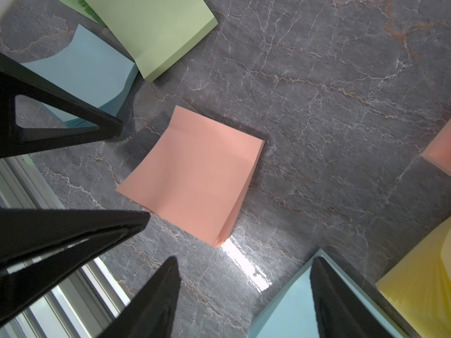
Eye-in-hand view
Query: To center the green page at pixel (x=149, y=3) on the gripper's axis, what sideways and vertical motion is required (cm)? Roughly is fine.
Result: Shift 8 cm to the left and 11 cm up.
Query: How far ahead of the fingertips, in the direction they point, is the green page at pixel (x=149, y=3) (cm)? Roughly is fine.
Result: It's 14 cm.
